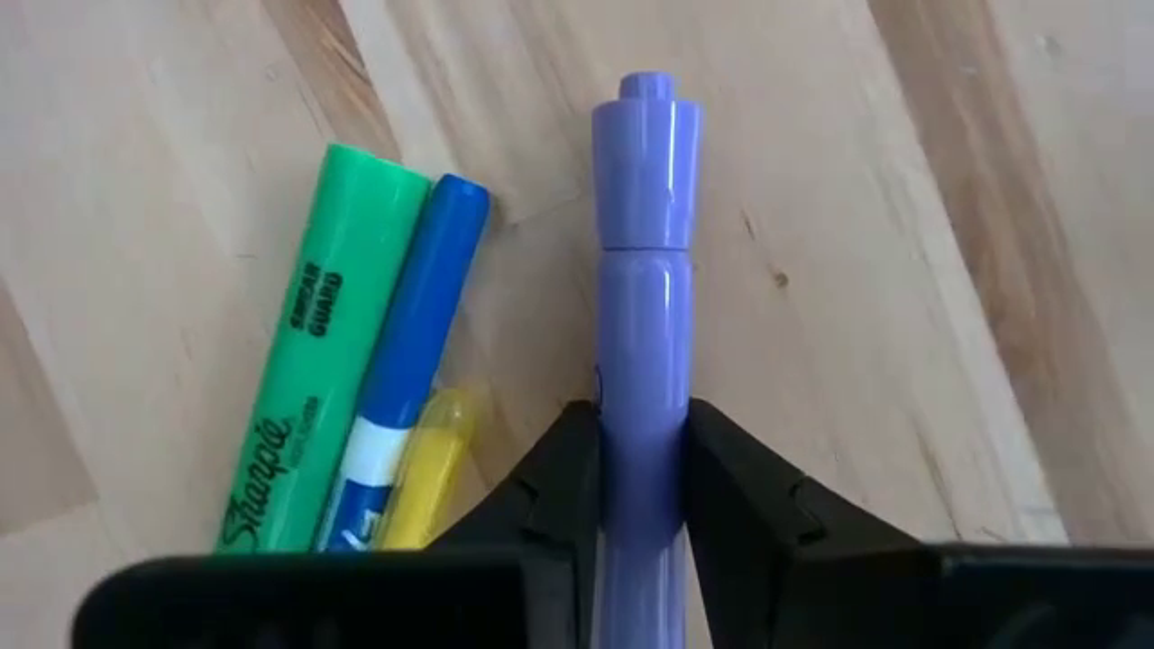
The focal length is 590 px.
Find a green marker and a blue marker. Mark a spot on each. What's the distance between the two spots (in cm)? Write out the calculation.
Green marker: at (370, 191), depth ≈ 9.2 cm
Blue marker: at (410, 345), depth ≈ 9.5 cm
Gap across the image ≈ 2.5 cm
Depth gap = 9.5 - 9.2 = 0.3 cm
Total distance = sqrt(gap across the image^2 + depth gap^2) = sqrt(2.5^2 + 0.3^2) = 2.5 cm
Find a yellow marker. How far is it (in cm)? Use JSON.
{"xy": [442, 435], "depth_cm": 10.0}
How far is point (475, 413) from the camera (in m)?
0.105
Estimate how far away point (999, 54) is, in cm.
9.2
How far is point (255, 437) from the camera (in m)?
0.097
